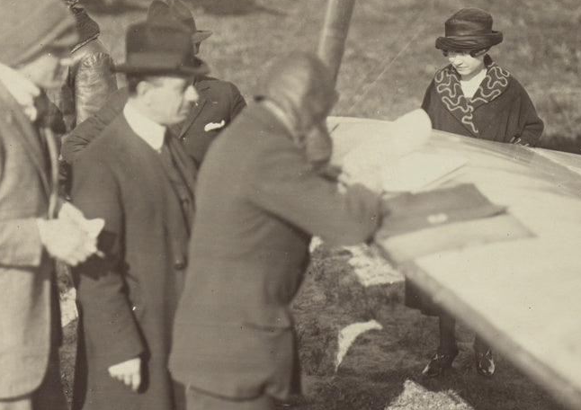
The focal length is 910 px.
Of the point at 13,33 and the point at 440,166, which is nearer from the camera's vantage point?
the point at 13,33

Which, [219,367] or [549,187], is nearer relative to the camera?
[219,367]

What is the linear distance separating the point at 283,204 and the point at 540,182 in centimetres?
166

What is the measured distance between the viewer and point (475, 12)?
17.5 feet

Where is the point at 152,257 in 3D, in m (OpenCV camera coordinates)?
(-0.49, 0.19, 3.22)

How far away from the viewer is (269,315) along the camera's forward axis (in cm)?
296

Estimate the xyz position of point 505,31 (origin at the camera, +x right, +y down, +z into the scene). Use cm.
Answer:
(346, -280, 1500)

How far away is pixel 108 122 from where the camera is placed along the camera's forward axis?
4114mm

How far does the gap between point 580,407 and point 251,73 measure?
32.9 ft

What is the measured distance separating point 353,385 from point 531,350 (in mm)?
2922

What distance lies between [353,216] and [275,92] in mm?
458

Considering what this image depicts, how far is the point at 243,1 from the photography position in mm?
14076

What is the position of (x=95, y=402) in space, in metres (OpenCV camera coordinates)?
(-0.72, 0.73, 3.30)

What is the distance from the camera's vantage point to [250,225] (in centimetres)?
288

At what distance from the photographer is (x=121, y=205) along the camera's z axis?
10.3 feet

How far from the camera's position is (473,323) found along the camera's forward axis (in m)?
2.94

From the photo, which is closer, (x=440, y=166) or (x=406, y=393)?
(x=440, y=166)

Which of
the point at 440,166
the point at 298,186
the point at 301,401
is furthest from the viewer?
the point at 301,401

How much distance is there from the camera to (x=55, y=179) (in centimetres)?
308

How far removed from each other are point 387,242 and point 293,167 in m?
0.51

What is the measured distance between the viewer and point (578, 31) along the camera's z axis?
15.1 metres

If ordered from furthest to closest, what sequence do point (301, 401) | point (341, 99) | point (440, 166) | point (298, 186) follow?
point (341, 99), point (301, 401), point (440, 166), point (298, 186)

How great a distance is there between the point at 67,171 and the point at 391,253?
217 centimetres
